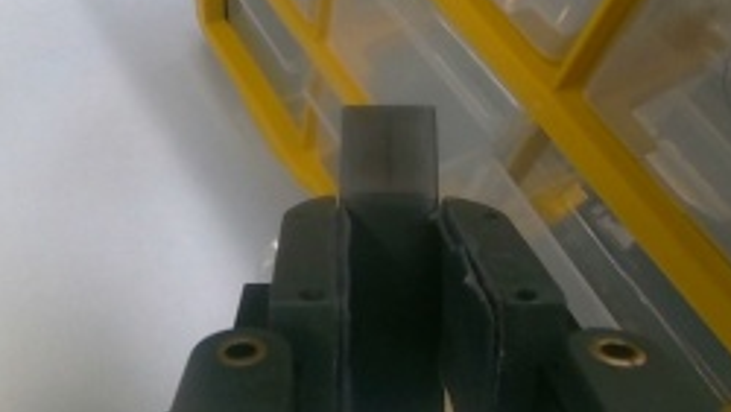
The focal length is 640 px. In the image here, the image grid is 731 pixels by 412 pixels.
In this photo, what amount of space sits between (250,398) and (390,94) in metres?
0.223

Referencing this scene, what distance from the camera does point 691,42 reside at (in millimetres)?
153

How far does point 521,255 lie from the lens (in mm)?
87

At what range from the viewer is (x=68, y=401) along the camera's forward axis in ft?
1.060

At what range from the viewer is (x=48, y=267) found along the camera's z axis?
14.01 inches

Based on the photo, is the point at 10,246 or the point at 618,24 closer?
the point at 618,24

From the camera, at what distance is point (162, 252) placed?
1.214 feet

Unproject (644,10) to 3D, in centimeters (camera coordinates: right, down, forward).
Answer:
(6.7, -4.8, 15.8)

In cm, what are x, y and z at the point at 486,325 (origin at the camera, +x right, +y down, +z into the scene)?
(1.5, 1.5, 7.8)

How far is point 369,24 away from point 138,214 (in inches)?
7.81

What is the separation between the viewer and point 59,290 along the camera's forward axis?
13.79 inches

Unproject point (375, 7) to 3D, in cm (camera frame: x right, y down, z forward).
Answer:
(0.4, -7.9, 25.2)

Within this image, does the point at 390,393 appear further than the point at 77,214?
No

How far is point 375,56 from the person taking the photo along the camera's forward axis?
0.270 m

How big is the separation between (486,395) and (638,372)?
0.059ft

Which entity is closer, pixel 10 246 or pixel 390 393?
pixel 390 393

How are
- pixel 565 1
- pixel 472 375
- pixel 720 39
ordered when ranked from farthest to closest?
pixel 565 1 > pixel 720 39 > pixel 472 375

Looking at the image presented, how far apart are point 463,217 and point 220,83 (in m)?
0.368

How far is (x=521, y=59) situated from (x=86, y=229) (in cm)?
28.5

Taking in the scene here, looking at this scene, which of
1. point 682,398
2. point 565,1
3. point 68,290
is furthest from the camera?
point 68,290

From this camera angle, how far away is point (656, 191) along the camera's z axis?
174 millimetres

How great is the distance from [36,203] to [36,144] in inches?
1.72

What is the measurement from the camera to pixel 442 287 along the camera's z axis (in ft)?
0.331
